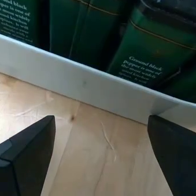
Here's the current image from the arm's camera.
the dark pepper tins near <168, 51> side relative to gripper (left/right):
right
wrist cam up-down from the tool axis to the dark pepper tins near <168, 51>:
up: 1.8 inches
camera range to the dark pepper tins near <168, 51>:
3.0 inches
